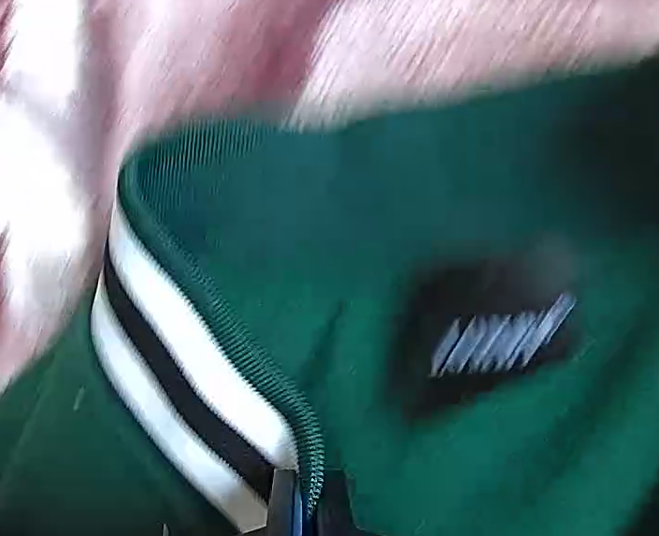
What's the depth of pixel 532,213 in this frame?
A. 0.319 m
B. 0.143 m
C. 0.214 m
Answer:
B
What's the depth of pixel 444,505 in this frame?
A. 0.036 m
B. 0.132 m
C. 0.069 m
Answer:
B
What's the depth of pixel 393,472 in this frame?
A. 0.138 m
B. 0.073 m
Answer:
A
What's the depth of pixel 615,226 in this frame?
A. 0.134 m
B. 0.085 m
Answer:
A
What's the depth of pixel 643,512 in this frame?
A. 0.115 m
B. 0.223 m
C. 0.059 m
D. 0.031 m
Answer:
A
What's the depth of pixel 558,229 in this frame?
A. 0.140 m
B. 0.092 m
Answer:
A
